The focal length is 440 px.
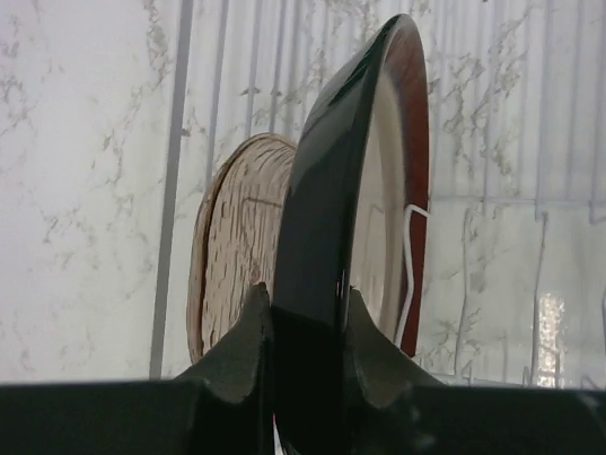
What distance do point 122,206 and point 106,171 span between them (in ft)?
0.110

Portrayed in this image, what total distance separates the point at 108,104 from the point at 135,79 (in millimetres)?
31

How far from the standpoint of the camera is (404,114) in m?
0.231

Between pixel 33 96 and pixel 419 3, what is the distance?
0.332m

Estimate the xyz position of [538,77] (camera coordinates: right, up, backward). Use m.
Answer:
(0.152, 0.097, -0.282)

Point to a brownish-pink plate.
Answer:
[238, 256]

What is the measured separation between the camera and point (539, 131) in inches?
10.99

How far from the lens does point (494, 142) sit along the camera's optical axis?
0.286 m

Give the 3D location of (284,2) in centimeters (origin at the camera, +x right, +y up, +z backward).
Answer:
(-1.3, 16.8, -33.7)

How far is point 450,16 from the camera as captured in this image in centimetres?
30.1

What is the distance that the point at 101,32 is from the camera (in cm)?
38.2

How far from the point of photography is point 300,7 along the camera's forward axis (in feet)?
1.092

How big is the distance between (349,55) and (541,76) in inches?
5.05

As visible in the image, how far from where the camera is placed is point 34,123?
0.395 meters

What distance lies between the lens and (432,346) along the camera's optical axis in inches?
11.27

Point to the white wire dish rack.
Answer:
(541, 212)

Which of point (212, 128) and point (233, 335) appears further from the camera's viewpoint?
point (212, 128)

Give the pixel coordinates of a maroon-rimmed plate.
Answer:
(371,199)

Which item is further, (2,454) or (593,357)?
(593,357)

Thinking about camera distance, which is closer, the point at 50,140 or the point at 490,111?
the point at 490,111
